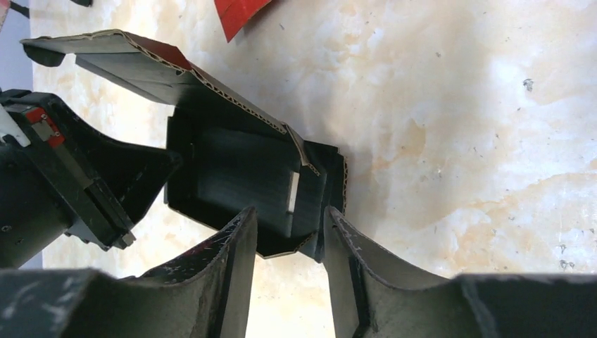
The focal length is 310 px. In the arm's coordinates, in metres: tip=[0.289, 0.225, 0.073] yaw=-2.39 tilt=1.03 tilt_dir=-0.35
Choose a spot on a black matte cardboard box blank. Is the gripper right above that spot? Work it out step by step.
Black matte cardboard box blank: at (253, 167)
Going straight down, the gripper lands at: (345, 203)
Error right in the image ≈ -0.079 m
Error up in the image ≈ 0.023 m
Image right, in the arm's axes = (cos(yaw), sin(yaw)) = (cos(-2.39), sin(-2.39)) = (-0.731, -0.683)
Image up, in the arm's axes = (-sin(yaw), cos(yaw)) = (0.683, -0.731)
Move = error right · image right + error up · image up = -0.079 · (-0.731, -0.683) + 0.023 · (0.683, -0.731) = (0.073, 0.037) m
New position = tip + move = (0.289, 0.225) + (0.073, 0.037) = (0.362, 0.262) m
Distance to move = √(0.073² + 0.037²) = 0.082 m
Lined up (within 0.02 m)? 0.082 ≥ 0.02, so no
